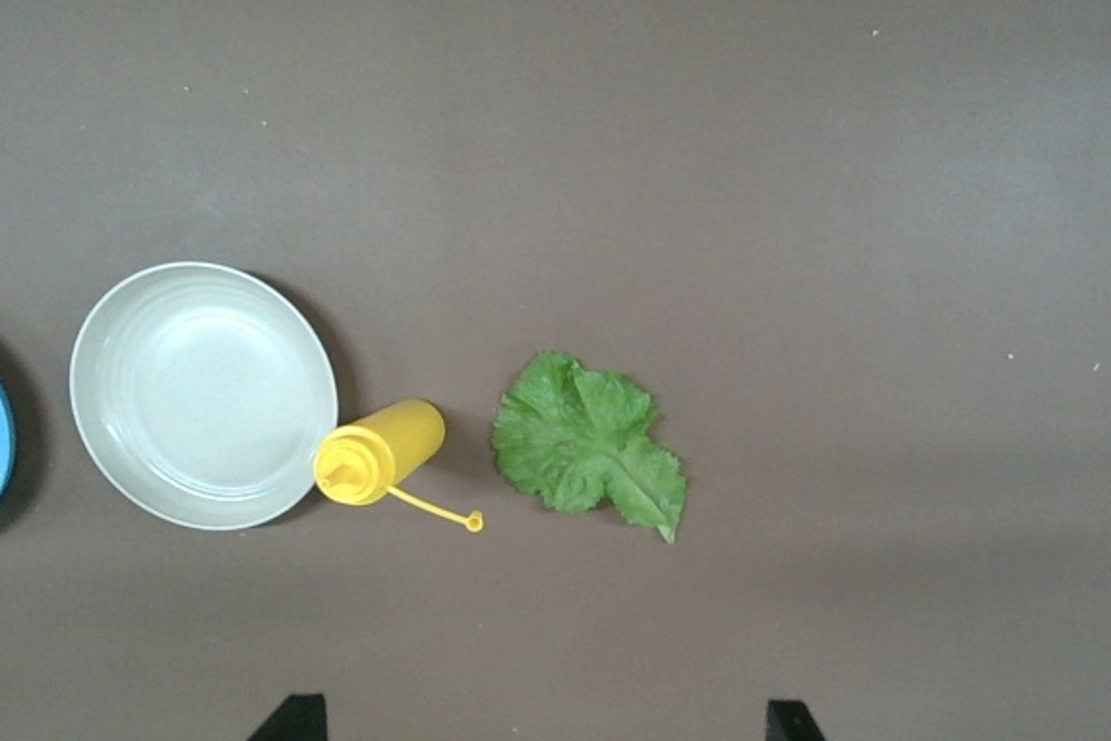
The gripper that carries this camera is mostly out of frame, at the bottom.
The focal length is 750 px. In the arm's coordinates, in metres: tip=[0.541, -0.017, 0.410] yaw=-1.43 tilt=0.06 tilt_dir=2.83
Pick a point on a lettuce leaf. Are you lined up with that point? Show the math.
Lettuce leaf: at (570, 440)
Going straight down, the gripper lands at: (597, 434)
Error right in the picture ≈ -0.021 m
Error up in the picture ≈ -0.004 m
Picture right, in the arm's axes = (cos(yaw), sin(yaw)) = (cos(-1.43), sin(-1.43)) = (0.140, -0.990)
Picture up, in the arm's axes = (-sin(yaw), cos(yaw)) = (0.990, 0.140)
Move = error right * picture right + error up * picture up = -0.021 * (0.140, -0.990) + (-0.004) * (0.990, 0.140) = (-0.007, 0.020) m
New position = tip + move = (0.541, -0.017) + (-0.007, 0.020) = (0.534, 0.003) m
Distance to move = sqrt((-0.007)^2 + 0.020^2) = 0.021 m
Lined up (within 0.02 m)? 0.021 >= 0.02, so no
